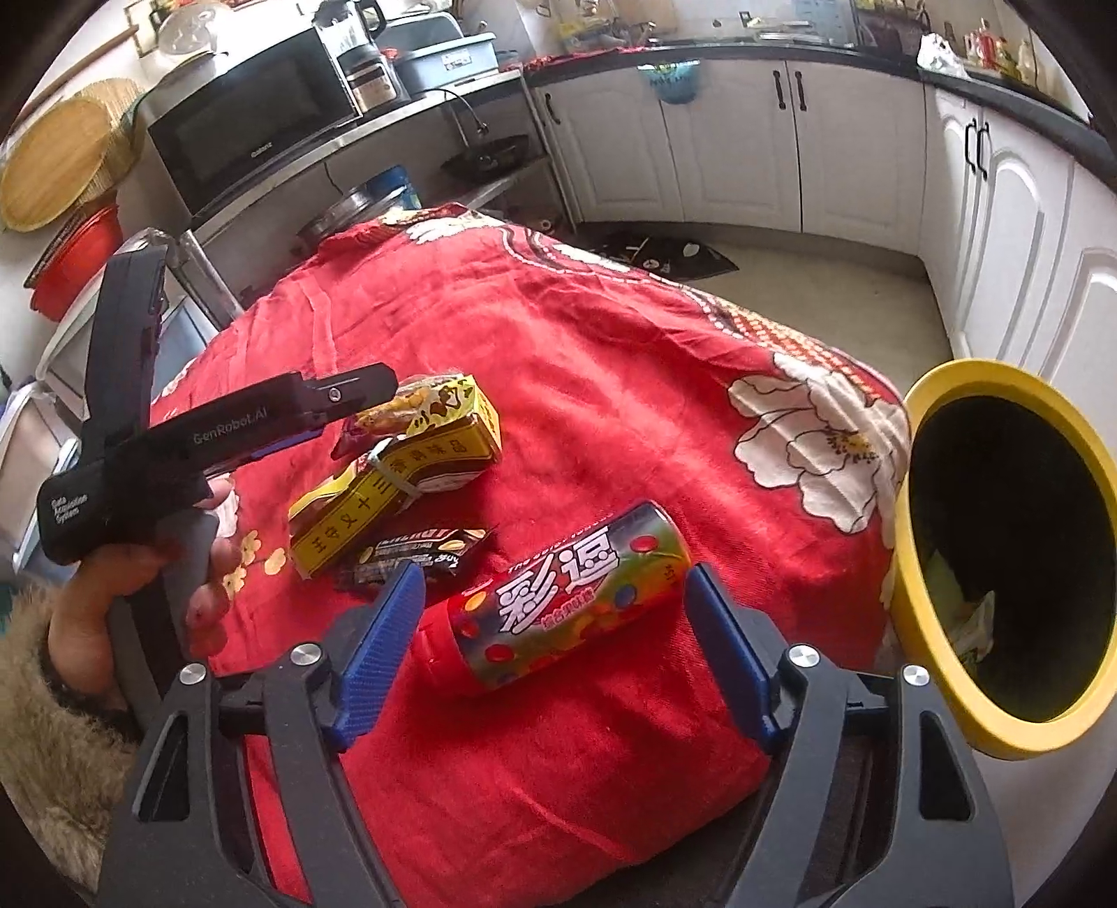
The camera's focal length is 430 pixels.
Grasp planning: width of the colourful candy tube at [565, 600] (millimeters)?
30 mm.
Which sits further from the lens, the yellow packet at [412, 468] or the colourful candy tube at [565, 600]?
The yellow packet.
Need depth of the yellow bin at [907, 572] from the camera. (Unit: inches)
5.8 in.
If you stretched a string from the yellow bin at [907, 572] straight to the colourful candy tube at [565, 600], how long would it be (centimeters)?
16.8 cm.
